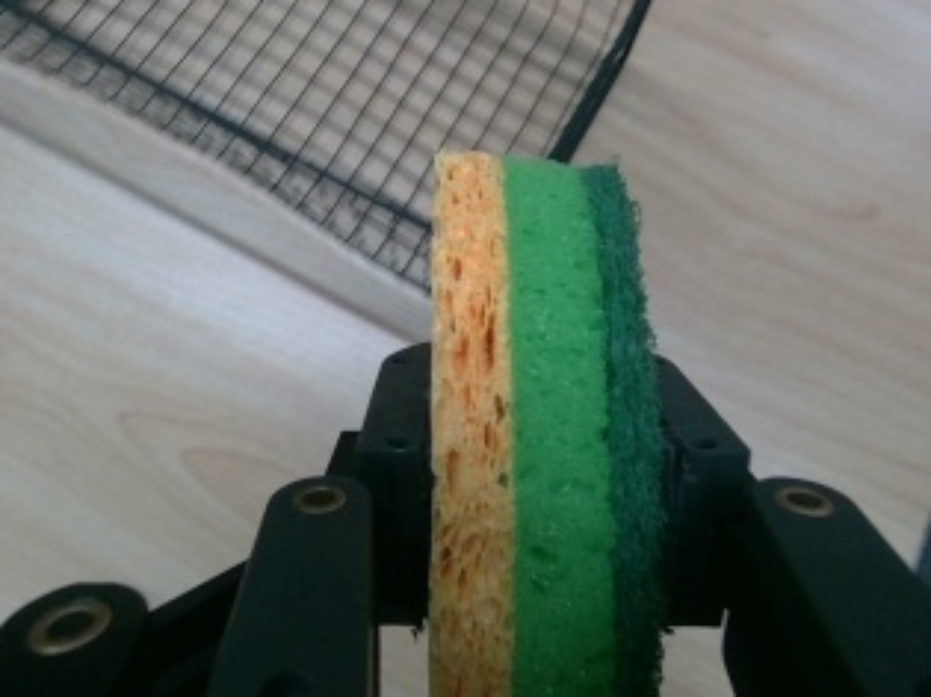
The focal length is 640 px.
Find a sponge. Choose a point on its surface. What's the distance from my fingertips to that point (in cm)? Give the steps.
Where the fingertips would meet: at (516, 403), depth ≈ 11.2 cm
Sponge: at (548, 598), depth ≈ 7.0 cm
Ahead = object depth − fingertip depth = 7.0 − 11.2 = -4.2 cm
Right of the fingertips ≈ 0.0 cm
Down from the fingertips ≈ 1.8 cm
Straight-line distance = √(ahead² + right² + down²) = √((-4.2)² + 0.0² + 1.8²) = 4.6 cm
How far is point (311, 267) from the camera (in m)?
0.26
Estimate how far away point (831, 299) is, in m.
0.27
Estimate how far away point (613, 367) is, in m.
0.08
